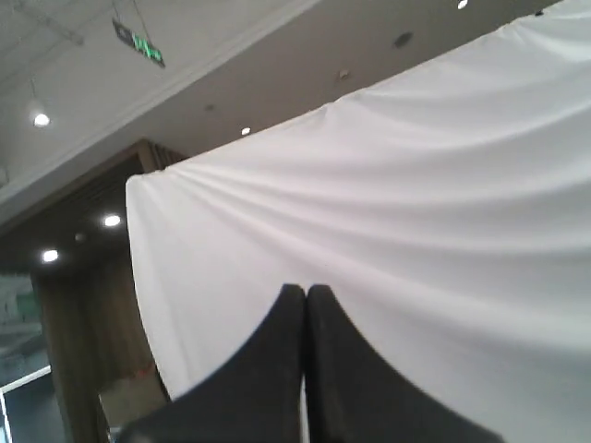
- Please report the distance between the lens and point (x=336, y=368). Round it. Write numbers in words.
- eight centimetres
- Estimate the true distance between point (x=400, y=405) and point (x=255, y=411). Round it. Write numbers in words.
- two centimetres
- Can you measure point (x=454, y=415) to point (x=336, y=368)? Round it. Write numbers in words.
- two centimetres
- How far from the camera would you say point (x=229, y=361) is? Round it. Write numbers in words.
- eight centimetres
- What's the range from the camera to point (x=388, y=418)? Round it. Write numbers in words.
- six centimetres
